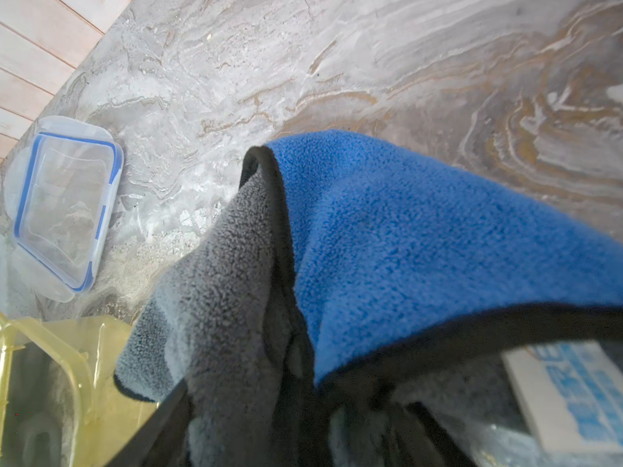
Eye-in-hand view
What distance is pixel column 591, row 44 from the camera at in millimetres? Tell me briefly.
Looks like 118 mm.
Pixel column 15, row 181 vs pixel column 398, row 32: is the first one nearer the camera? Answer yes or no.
No.
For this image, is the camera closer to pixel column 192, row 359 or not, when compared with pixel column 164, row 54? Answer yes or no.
Yes.
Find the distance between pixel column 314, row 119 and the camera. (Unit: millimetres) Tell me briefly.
I'd estimate 171 mm.
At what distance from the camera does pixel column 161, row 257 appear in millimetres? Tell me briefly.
Close to 224 mm.
